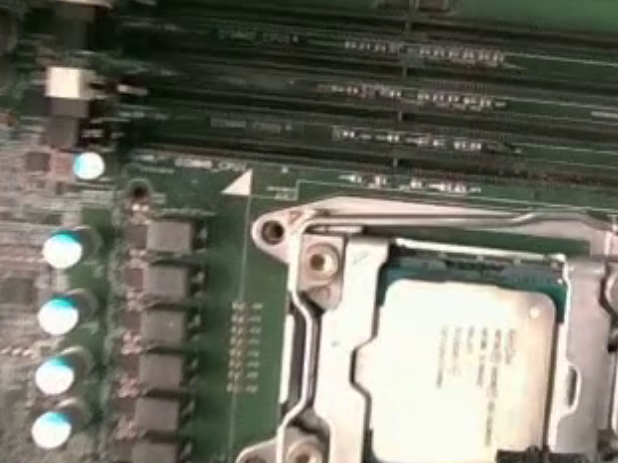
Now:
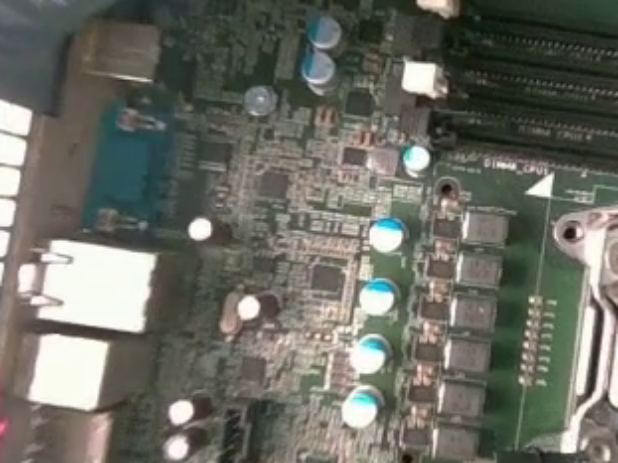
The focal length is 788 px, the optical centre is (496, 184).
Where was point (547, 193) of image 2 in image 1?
[246, 192]
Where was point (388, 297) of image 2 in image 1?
[72, 313]
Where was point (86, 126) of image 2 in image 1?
out of view
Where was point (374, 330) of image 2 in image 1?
[76, 342]
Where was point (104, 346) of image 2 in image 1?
out of view
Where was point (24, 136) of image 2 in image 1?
out of view
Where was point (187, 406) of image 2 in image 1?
out of view
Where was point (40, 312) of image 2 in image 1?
out of view
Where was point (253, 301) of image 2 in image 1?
out of view
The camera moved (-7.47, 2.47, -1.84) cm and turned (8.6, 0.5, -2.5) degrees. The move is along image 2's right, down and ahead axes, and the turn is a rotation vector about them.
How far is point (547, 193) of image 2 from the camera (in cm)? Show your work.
Match in image 1: (246, 192)
Lens distortion: small
With the camera's turn undone = (246, 192) rotated by (-8.6, -0.5, 2.5) degrees = (233, 300)
Disparity in x = 233 - 547 = -314 px
Pixels from centre = 233 - 496 = -263 px
Depth = (focal length × move right - pixels from centre × move ahead) / disparity = (788 × (-7.47) - (-263) × (-1.84)) / (-314) = (-5886.36 - 483.92) / (-314) = -6370.28 / (-314) = 20.3 cm
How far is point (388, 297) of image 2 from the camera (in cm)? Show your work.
Match in image 1: (72, 313)
Lens distortion: small
With the camera's turn undone = (72, 313) rotated by (-8.6, -0.5, 2.5) degrees = (40, 419)
Disparity in x = 40 - 388 = -348 px
Pixels from centre = 40 - 496 = -456 px
Depth = (focal length × move right - pixels from centre × move ahead) / disparity = (788 × (-7.47) - (-456) × (-1.84)) / (-348) = (-5886.36 - 839.04) / (-348) = -6725.4 / (-348) = 19.3 cm
